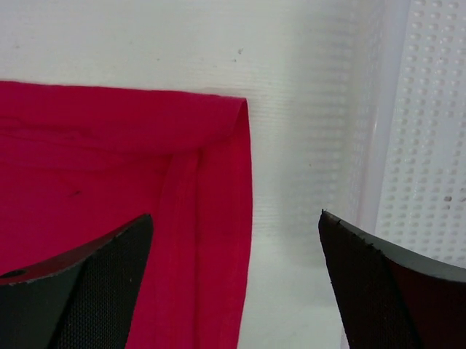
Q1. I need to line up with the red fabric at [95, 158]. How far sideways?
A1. It comes to 12.6 cm to the left.

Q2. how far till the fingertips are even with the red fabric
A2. I'd say 9.3 cm.

